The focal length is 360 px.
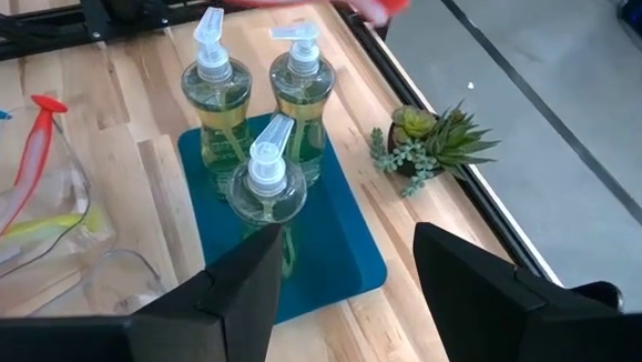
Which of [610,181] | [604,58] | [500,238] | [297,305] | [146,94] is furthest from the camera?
[604,58]

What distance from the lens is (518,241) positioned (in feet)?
1.58

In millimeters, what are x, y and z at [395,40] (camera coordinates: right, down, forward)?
(406, -766, 1936)

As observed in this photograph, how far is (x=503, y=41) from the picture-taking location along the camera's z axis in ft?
6.67

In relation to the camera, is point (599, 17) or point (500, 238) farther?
point (599, 17)

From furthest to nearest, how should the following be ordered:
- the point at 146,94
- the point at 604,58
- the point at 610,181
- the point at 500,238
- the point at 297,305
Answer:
the point at 604,58 > the point at 610,181 > the point at 146,94 > the point at 500,238 > the point at 297,305

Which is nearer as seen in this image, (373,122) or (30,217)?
(30,217)

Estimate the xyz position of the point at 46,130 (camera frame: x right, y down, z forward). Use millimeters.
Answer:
(-264, -48, 337)

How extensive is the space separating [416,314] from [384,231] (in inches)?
4.32

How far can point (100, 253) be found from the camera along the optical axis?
42.7cm

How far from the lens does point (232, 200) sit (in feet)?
0.89

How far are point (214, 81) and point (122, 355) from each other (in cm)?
29.9

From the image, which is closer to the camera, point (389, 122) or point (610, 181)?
point (389, 122)

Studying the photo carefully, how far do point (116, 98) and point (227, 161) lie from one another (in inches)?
10.45

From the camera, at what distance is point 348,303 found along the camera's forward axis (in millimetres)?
434

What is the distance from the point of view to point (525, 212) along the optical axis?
1.52 meters

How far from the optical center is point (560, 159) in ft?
5.50

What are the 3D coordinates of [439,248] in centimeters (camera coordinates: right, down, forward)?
(2.9, 1.6, 8.7)

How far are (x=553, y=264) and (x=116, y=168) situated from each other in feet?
5.14

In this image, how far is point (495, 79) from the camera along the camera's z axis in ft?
6.17

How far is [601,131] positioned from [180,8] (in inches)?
80.31

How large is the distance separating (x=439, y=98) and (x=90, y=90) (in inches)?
62.21

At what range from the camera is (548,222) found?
1.51 m
